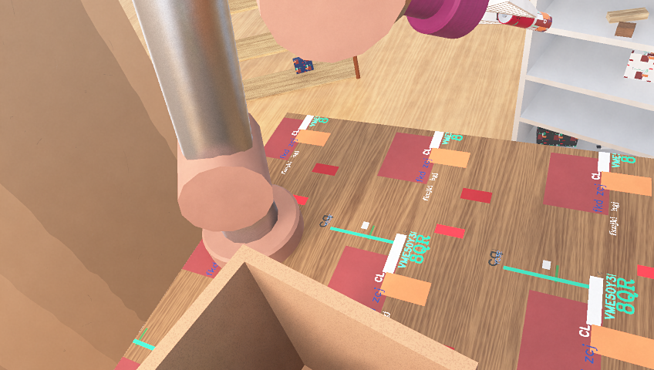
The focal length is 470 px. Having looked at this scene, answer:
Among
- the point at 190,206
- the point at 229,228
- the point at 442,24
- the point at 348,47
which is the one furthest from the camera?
the point at 229,228

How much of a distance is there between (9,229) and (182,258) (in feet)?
1.407

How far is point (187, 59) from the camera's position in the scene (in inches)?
16.71

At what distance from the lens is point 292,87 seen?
2152mm

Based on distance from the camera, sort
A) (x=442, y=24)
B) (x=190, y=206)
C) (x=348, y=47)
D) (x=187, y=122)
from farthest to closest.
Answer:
(x=190, y=206) > (x=187, y=122) > (x=442, y=24) > (x=348, y=47)

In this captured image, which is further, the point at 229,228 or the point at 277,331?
the point at 229,228

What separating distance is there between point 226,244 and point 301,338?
22.3 cm

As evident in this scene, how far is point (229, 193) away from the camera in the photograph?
0.529 metres

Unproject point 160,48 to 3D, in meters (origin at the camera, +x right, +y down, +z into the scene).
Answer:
(-0.150, -0.124, 0.421)

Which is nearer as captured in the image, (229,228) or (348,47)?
(348,47)

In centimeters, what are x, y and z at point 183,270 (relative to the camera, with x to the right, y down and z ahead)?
(-20.3, 12.2, 65.8)

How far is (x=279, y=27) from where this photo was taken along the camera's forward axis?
13.07 inches

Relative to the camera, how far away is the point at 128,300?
0.975 meters

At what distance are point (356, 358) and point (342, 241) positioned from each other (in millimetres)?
260

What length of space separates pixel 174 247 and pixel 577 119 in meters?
1.239

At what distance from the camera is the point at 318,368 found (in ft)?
1.646

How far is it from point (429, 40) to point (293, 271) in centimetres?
207.0

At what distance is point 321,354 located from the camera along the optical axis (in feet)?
1.475

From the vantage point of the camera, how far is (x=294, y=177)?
740mm

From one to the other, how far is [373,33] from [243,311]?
250 mm

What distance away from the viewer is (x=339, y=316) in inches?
13.24

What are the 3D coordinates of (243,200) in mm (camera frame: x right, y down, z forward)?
(-97, 18, 542)
